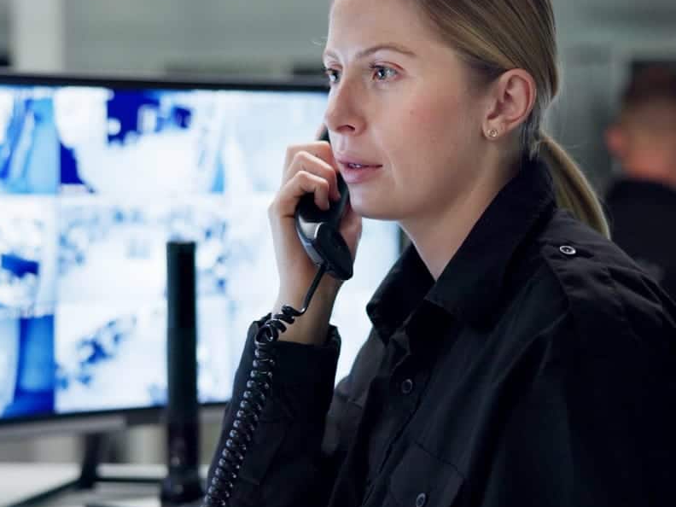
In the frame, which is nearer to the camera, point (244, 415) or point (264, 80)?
point (244, 415)

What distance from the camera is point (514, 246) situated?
1168 mm

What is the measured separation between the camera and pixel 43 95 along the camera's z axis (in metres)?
1.70

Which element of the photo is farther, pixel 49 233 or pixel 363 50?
pixel 49 233

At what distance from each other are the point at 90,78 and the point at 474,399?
0.88 meters

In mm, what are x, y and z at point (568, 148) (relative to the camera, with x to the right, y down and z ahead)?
(267, -121, 1468)

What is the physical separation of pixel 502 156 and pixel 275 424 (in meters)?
0.40

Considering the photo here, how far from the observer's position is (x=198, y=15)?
22.9ft

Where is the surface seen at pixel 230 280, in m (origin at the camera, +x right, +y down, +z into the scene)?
(-0.16, 0.04, 1.82)

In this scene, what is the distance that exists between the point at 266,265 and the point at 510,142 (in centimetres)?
66

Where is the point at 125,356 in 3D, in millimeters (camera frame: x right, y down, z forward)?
(-302, 146, 1775)

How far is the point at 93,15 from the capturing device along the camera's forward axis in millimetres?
7127

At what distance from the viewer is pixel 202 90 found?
5.87 feet

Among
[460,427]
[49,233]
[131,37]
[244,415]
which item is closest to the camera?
[460,427]

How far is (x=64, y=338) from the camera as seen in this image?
173 cm

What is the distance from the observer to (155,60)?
275 inches

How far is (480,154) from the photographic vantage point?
1239 millimetres

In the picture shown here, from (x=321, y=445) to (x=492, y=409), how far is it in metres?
0.42

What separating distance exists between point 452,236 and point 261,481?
36 centimetres

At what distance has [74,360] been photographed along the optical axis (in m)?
1.75

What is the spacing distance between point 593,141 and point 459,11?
508 centimetres

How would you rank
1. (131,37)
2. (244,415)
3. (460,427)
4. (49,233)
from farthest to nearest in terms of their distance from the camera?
(131,37) > (49,233) > (244,415) > (460,427)

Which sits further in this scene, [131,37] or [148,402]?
[131,37]
